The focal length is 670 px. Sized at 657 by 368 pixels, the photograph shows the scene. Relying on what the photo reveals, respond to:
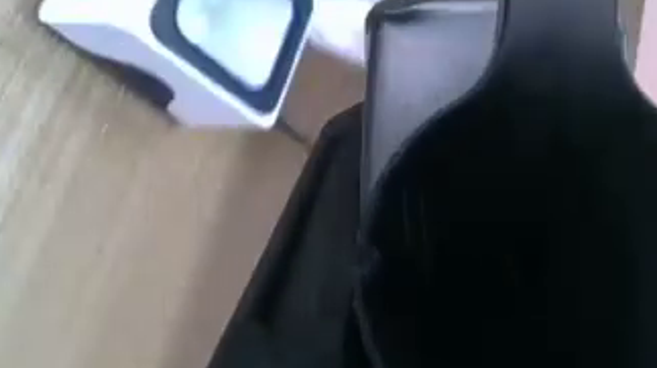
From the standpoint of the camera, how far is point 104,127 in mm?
362

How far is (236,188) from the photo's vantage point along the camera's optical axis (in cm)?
45.0

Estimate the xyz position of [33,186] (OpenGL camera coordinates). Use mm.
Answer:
(-136, -1, -334)

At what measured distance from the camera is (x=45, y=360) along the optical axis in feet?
1.149

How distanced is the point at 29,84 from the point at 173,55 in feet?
0.217

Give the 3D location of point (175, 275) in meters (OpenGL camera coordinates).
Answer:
(-0.088, -0.054, -0.415)

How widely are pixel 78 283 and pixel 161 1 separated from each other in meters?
0.151

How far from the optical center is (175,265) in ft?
1.357

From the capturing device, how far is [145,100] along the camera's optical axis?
383 millimetres

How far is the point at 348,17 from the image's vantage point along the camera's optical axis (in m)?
0.452

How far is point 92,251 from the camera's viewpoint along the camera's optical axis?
36.5 cm

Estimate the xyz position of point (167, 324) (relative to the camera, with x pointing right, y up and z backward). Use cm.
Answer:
(-9.2, -8.2, -41.3)

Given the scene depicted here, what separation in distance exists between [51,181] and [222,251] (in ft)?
0.428

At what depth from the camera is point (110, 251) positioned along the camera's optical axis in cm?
37.4

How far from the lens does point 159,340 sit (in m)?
0.410
